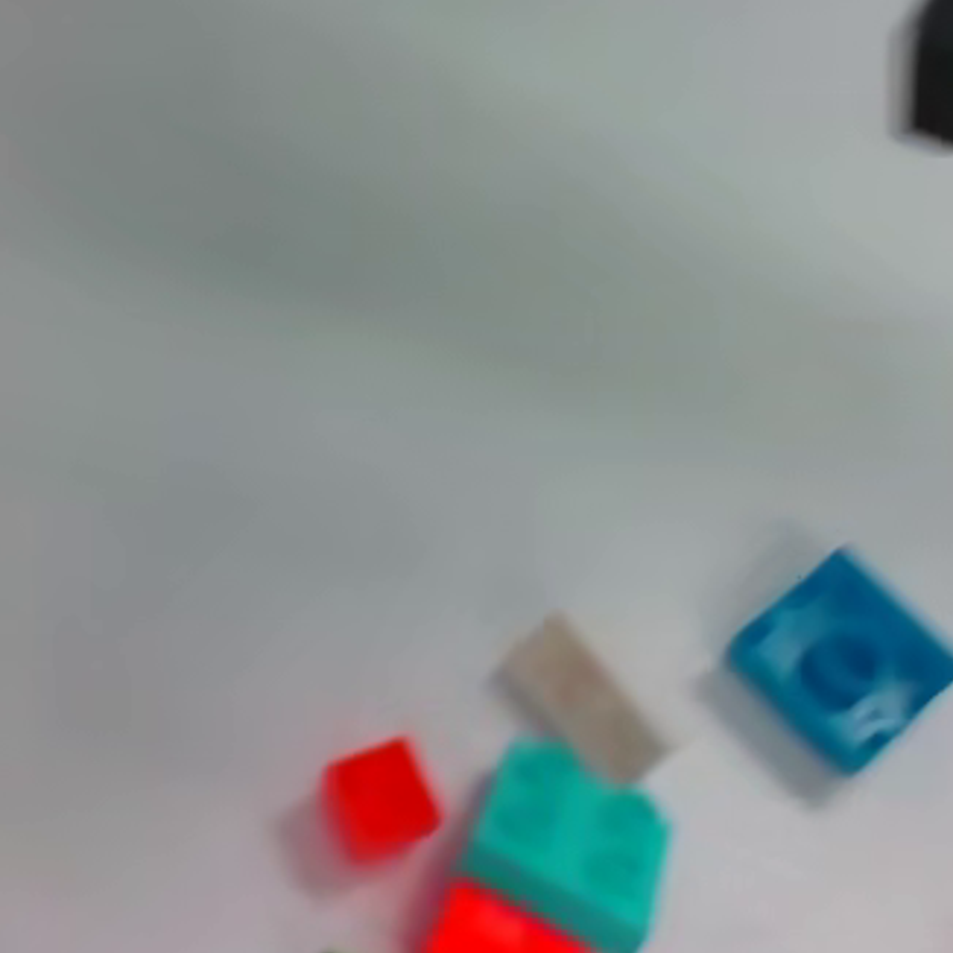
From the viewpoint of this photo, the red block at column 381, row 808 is 30 centimetres away.
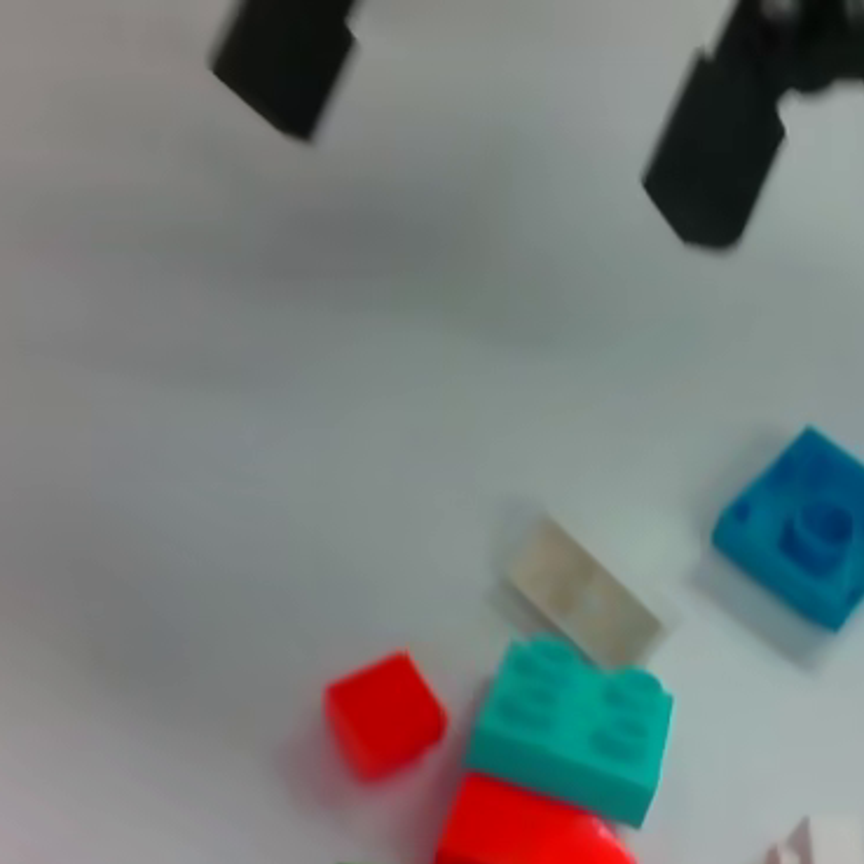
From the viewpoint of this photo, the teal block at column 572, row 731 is 23 centimetres away.
